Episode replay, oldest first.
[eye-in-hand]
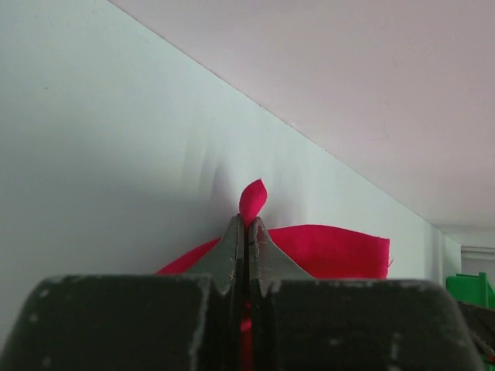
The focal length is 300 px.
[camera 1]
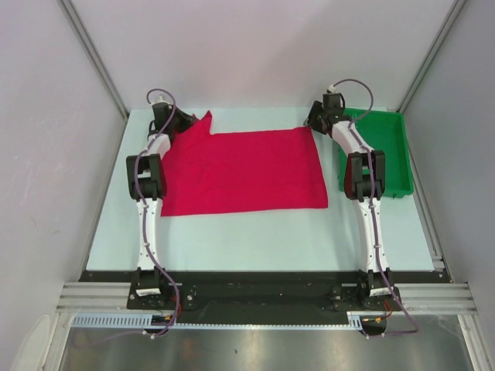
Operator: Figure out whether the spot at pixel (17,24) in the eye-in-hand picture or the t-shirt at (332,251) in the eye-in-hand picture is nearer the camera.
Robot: The spot at pixel (17,24) in the eye-in-hand picture.
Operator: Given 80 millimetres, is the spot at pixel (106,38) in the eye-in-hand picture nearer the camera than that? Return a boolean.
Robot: False
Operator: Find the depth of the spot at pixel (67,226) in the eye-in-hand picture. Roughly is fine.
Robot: About 93 millimetres.
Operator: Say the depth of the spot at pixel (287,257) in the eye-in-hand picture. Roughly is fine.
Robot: About 94 millimetres.
